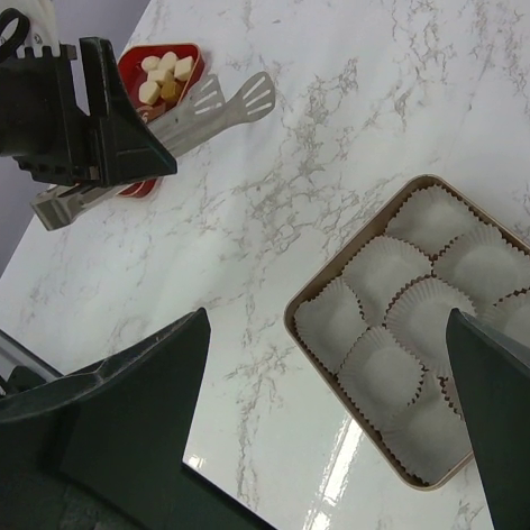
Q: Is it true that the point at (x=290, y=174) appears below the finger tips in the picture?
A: no
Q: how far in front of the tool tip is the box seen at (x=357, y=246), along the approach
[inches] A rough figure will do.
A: 7 inches
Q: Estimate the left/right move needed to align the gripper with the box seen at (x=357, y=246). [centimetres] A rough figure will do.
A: 3 centimetres right
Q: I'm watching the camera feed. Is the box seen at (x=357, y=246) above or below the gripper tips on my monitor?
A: above
